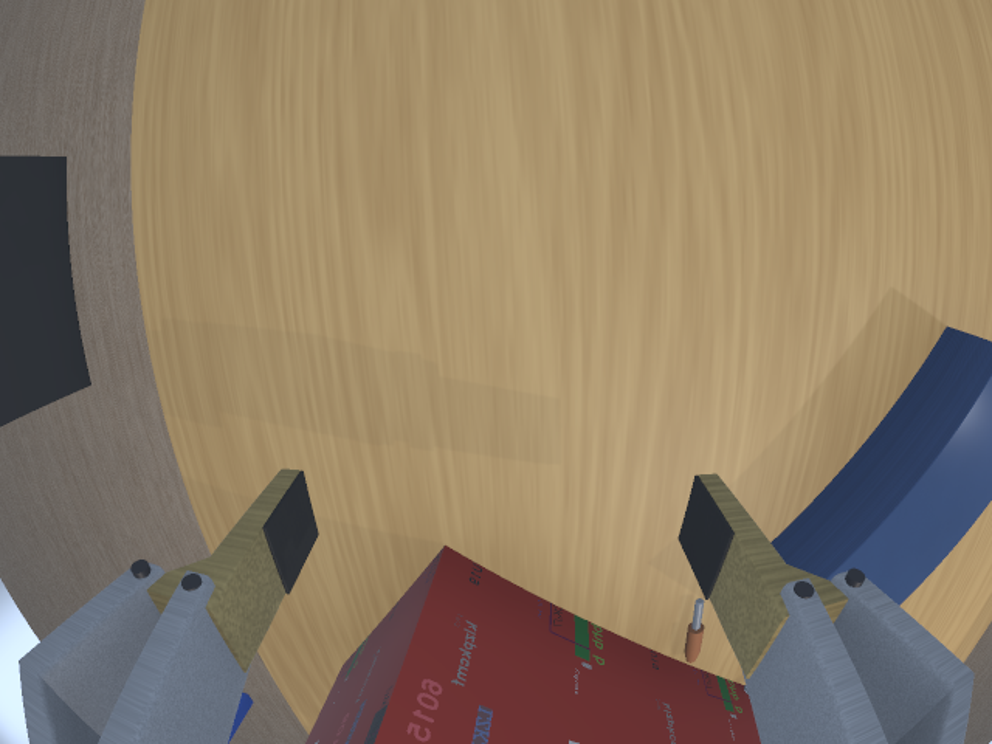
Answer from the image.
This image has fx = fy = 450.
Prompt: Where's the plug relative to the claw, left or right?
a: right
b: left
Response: a: right

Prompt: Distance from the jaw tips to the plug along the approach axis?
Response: 18 mm.

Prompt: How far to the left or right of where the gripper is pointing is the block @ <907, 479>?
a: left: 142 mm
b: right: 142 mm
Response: b: right: 142 mm

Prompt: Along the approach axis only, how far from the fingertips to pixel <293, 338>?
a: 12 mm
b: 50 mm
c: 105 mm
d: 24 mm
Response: b: 50 mm

